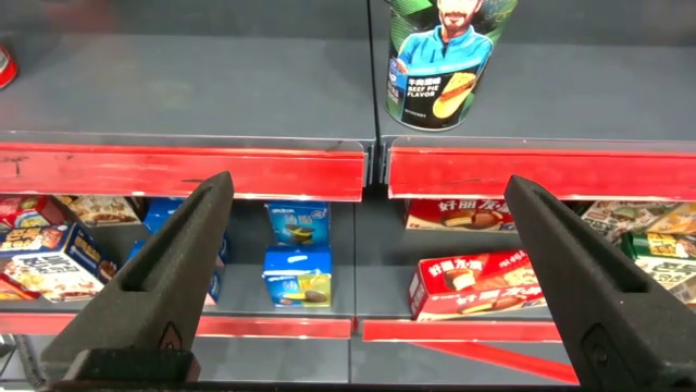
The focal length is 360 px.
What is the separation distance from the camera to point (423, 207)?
2.104 feet

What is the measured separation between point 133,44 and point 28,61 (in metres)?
0.087

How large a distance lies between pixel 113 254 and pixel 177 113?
19.04 inches

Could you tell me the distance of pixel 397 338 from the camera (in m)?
0.602

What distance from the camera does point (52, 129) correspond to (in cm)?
26.4

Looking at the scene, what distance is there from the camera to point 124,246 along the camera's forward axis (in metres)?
0.640

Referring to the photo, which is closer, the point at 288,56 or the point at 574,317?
the point at 574,317

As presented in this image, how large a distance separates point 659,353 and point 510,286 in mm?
494

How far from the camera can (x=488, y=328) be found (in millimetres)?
589

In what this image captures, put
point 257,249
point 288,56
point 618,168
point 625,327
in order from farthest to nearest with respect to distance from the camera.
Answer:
point 257,249
point 288,56
point 618,168
point 625,327

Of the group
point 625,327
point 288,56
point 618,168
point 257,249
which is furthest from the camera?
point 257,249

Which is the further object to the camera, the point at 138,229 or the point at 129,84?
the point at 138,229

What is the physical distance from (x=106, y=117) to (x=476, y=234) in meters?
0.615

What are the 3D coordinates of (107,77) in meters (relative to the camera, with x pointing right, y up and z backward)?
(-0.207, 0.101, -0.304)

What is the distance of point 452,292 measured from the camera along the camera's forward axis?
508 mm

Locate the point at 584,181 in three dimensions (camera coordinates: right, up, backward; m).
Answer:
(0.182, 0.010, -0.268)

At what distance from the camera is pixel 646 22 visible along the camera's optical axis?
0.358m

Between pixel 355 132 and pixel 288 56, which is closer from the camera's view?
pixel 355 132

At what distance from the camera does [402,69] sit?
0.239 meters

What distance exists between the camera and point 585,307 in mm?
84

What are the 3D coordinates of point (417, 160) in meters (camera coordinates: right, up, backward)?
(0.052, 0.025, -0.262)

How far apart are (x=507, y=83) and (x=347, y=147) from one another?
15.3 centimetres

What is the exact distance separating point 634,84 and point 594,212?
37.9 cm
